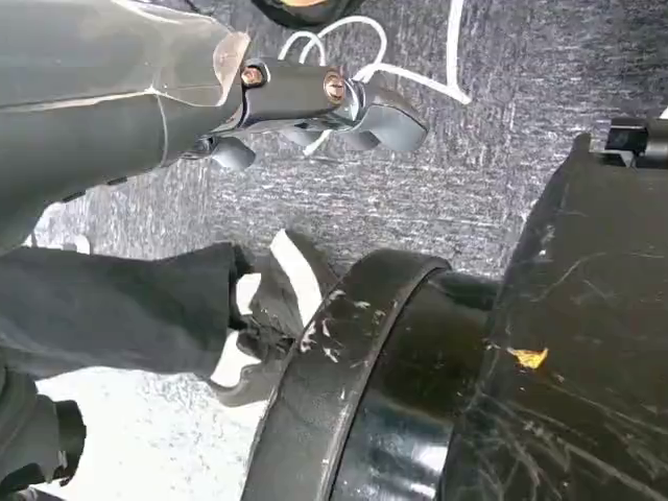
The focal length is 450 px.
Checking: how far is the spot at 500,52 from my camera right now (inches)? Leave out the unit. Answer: 25.8
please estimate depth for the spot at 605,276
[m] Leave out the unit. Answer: 0.098
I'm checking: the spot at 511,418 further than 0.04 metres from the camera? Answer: Yes.
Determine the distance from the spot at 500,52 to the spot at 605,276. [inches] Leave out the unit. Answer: 25.7
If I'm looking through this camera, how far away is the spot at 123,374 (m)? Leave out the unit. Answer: 1.131
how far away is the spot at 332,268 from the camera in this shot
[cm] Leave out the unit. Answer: 76.6
